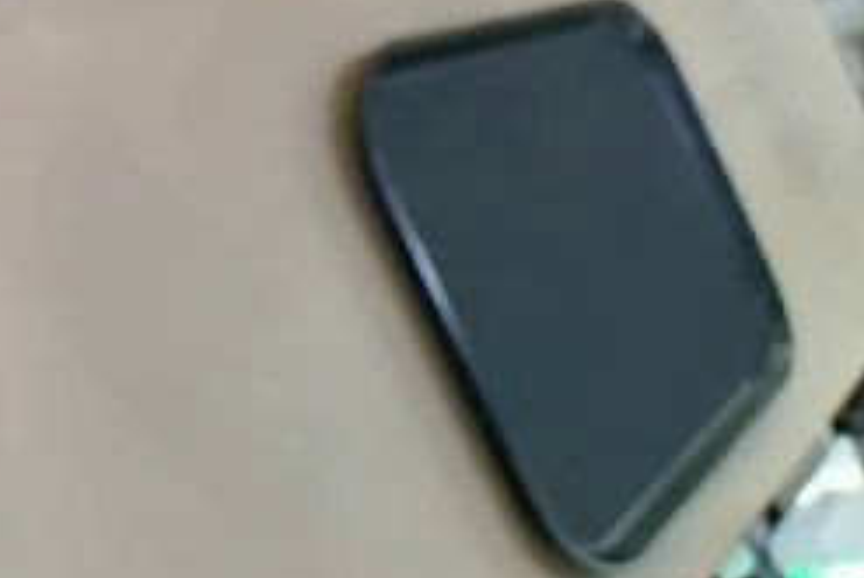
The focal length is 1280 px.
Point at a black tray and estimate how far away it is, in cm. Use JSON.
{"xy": [554, 190], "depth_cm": 65.6}
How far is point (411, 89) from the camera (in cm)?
57.8
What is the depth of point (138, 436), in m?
0.39
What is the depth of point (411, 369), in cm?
51.8
